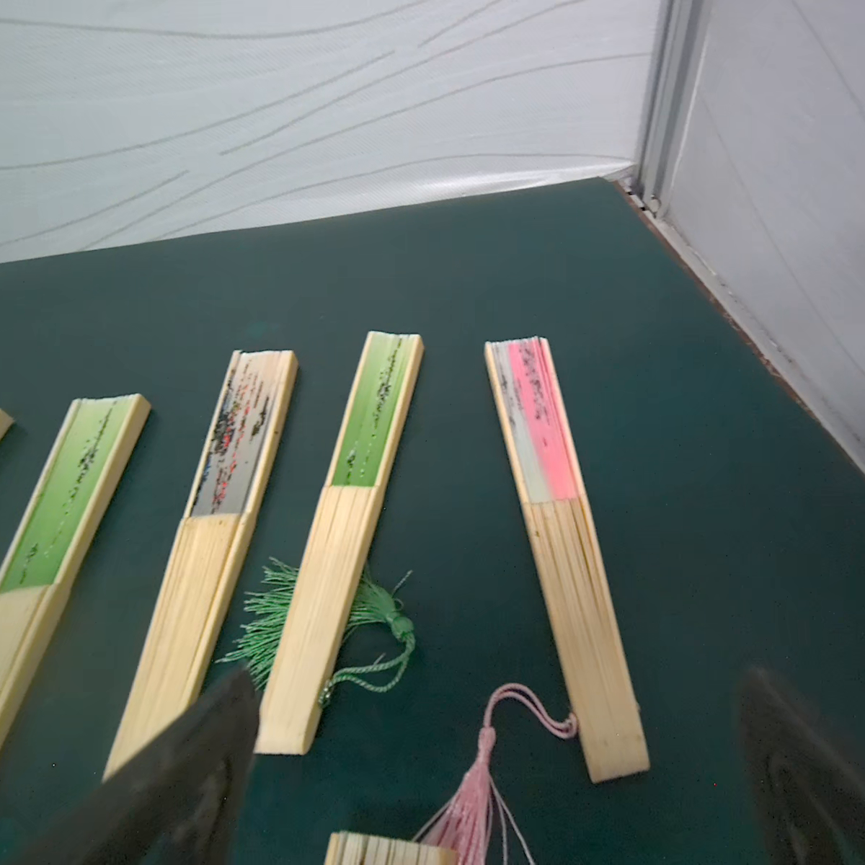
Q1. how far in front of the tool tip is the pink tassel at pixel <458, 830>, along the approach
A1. 29 millimetres

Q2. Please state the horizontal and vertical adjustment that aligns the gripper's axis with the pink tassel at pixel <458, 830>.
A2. 8 millimetres to the left, then 103 millimetres down

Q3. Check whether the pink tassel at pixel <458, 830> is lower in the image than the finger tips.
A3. yes

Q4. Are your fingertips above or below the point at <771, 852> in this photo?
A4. above

